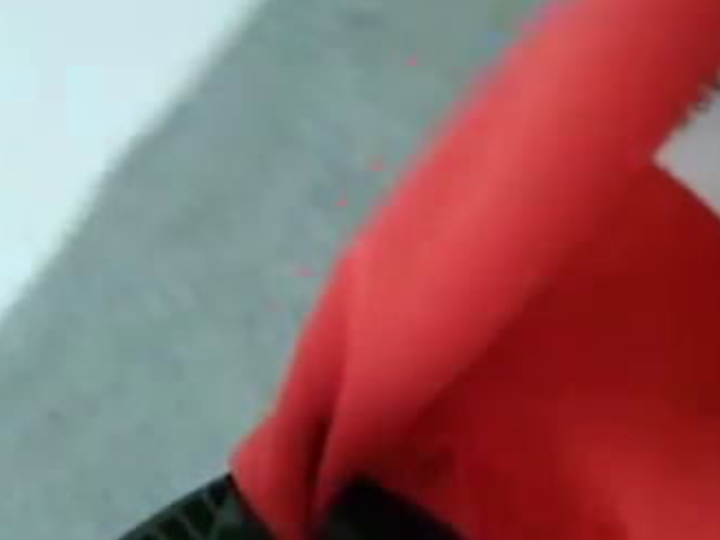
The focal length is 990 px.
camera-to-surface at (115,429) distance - 336 millimetres
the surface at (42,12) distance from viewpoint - 329 millimetres
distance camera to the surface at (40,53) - 341 millimetres
